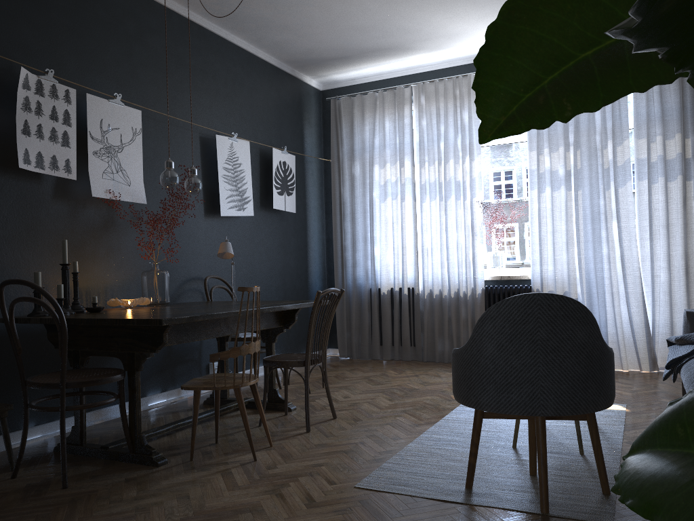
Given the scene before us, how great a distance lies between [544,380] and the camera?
2198 mm

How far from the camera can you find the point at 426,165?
5983mm

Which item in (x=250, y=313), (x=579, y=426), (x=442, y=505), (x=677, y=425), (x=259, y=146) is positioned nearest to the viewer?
(x=677, y=425)

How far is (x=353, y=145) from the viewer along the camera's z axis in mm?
6361

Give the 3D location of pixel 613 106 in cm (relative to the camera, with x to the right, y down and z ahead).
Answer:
(230, -141, 518)

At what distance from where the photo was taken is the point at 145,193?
428cm

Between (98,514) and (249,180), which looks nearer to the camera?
(98,514)

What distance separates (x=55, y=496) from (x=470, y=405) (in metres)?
1.77

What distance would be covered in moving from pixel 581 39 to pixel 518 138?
5.81 meters

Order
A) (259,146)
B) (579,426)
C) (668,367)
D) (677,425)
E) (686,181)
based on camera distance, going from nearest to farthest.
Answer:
1. (677,425)
2. (579,426)
3. (668,367)
4. (686,181)
5. (259,146)

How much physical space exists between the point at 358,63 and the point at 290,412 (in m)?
3.68

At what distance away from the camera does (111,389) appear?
395cm

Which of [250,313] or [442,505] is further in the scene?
[250,313]

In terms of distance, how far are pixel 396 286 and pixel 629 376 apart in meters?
2.29

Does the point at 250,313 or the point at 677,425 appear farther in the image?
the point at 250,313

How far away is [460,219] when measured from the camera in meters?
5.78

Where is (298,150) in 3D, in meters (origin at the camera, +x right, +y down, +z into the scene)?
(-0.50, -1.24, 6.22)

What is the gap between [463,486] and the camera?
8.19 ft

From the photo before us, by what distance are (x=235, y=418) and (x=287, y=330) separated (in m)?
2.13

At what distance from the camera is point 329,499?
240 centimetres

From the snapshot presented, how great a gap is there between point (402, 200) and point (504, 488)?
13.0ft

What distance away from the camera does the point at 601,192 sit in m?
5.26

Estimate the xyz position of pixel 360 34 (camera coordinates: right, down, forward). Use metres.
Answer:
(0.12, -2.07, 5.30)
